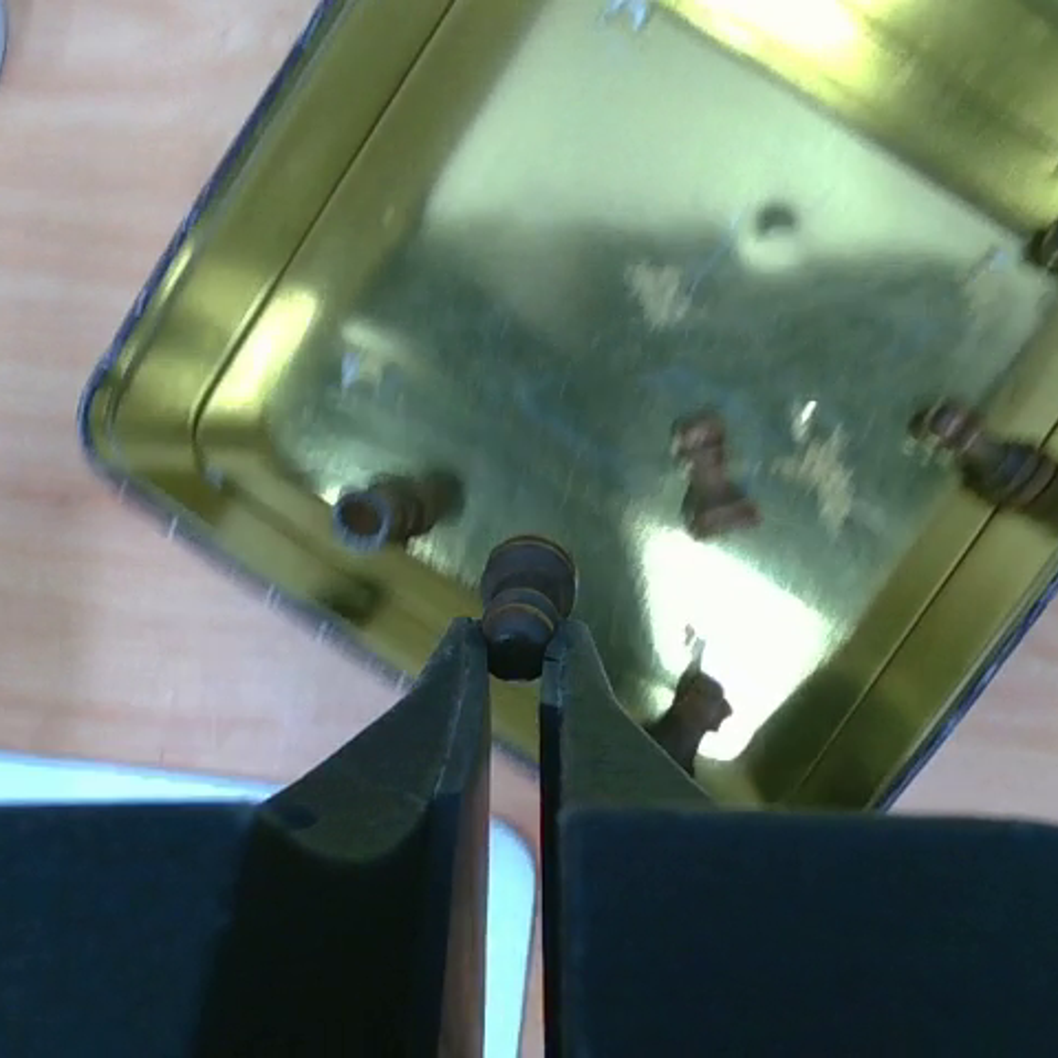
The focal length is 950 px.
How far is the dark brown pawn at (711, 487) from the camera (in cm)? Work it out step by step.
Actual size: about 2.8 cm
Endpoints: (689, 417), (726, 530)
Size in the image = sqrt((726 - 689)^2 + (530 - 417)^2) = 119 px
Depth = focal length * actual size / size in the image = 950 * 2.8 / 119 = 22.4 cm
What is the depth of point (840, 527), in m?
0.221
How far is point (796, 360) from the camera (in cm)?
21.9
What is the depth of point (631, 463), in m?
0.222
